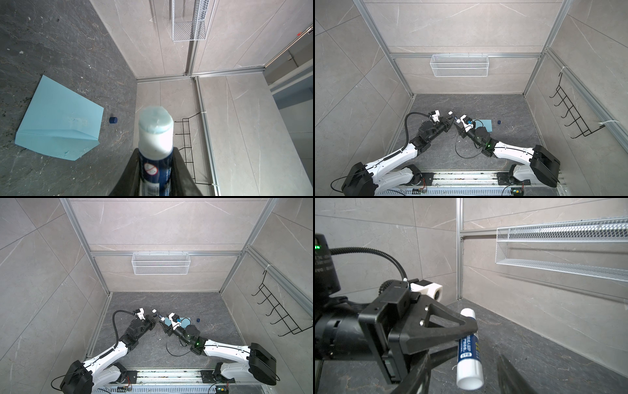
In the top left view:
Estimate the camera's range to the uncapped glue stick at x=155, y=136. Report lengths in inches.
Around 2.5 inches.
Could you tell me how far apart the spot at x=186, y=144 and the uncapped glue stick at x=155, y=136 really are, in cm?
approx 72.6 centimeters
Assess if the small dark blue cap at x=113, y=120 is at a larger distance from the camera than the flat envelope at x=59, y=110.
Yes.
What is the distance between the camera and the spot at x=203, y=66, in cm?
That's 78.5 centimeters.
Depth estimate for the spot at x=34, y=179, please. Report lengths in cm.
Approximately 21.0 centimeters.
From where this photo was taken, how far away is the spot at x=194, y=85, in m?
Roughly 0.845 meters from the viewpoint.
